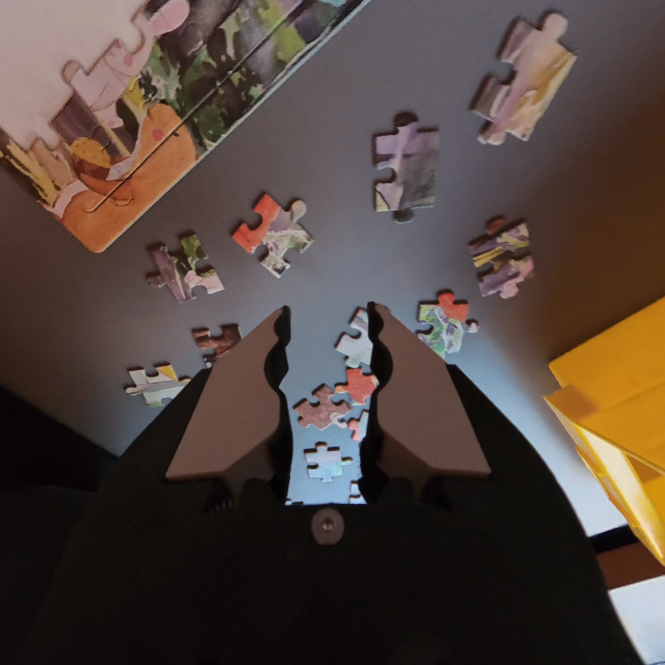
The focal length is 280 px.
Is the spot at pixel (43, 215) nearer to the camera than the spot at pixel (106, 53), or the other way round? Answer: The spot at pixel (106, 53)
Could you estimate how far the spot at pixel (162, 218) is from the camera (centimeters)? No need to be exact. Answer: Approximately 15cm
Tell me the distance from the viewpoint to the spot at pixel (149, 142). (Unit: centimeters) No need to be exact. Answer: Approximately 14cm
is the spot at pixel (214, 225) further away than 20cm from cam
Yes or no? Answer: No
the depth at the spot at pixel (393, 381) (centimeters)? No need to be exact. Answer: Approximately 9cm
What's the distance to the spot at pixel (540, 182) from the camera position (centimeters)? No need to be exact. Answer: Approximately 15cm
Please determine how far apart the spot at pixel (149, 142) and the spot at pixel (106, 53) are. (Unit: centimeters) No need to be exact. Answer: Approximately 3cm
